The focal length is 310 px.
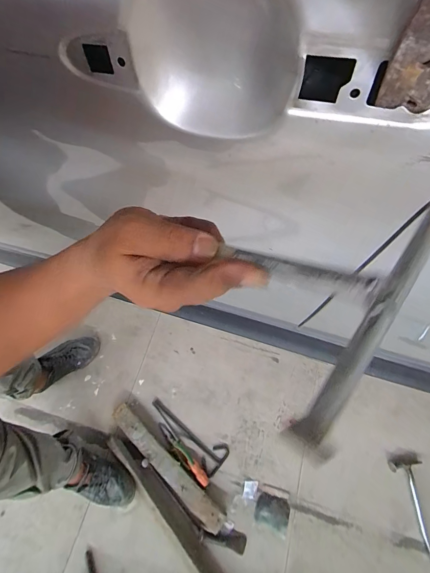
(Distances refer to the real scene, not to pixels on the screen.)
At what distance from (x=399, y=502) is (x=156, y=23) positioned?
1.265 meters

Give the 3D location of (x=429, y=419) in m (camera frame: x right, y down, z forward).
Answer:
(0.703, 0.437, 1.062)

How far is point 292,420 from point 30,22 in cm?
109.0

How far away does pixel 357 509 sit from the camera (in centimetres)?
96.3

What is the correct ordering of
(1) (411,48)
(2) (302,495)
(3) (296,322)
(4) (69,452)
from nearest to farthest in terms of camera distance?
(1) (411,48)
(3) (296,322)
(4) (69,452)
(2) (302,495)

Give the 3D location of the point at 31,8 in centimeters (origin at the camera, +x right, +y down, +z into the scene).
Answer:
(-12.1, -18.3, 19.9)

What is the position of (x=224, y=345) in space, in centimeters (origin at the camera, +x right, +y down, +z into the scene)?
(3.1, 20.8, 112.4)

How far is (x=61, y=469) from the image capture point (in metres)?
0.798

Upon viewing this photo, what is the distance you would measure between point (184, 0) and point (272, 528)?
1144mm

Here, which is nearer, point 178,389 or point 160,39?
point 160,39

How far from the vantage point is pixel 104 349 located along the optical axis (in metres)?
1.109

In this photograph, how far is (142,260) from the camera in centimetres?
21.5

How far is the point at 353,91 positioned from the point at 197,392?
995mm

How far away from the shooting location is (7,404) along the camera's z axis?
3.360 ft

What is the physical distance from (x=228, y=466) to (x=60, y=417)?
55.1cm

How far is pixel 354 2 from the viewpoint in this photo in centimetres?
16.1

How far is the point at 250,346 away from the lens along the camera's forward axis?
112.4 centimetres

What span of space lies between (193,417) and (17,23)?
1011 mm

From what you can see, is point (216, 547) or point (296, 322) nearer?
point (296, 322)

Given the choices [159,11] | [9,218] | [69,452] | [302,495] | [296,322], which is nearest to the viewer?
[159,11]

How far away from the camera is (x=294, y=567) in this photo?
2.876ft

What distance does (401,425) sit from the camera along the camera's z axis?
1032 millimetres
